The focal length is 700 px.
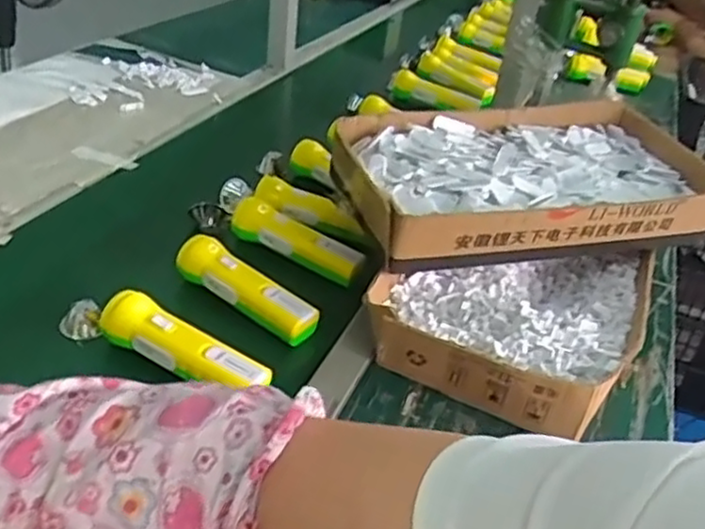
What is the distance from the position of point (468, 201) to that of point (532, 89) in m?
0.638

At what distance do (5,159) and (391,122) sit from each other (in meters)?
0.538

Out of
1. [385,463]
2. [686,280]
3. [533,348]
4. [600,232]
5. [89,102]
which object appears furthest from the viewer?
[686,280]

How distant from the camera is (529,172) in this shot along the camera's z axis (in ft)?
2.641

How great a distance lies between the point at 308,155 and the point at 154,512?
0.710 metres

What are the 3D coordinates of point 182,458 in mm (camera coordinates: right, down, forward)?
(-88, 101, 368)

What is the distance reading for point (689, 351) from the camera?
1.602m

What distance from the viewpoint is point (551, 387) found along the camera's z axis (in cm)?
59.8

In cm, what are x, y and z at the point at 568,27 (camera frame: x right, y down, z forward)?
(36.8, -40.3, 117.1)

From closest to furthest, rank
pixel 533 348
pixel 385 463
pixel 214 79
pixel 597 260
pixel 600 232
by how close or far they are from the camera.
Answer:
pixel 385 463 → pixel 533 348 → pixel 600 232 → pixel 597 260 → pixel 214 79

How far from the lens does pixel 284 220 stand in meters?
0.836

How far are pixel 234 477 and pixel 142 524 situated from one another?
2.33 inches

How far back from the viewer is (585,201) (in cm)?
77.2

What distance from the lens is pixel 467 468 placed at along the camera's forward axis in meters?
0.315

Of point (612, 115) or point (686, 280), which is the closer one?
point (612, 115)

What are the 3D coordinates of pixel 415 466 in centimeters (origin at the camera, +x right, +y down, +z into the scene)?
(3.1, 10.0, 34.6)

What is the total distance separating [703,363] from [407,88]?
956 millimetres

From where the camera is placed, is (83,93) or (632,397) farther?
(83,93)

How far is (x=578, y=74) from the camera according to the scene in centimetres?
142.9

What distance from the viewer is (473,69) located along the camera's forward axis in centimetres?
144.8

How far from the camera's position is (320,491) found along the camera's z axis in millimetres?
350

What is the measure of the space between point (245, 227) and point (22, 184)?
317 mm
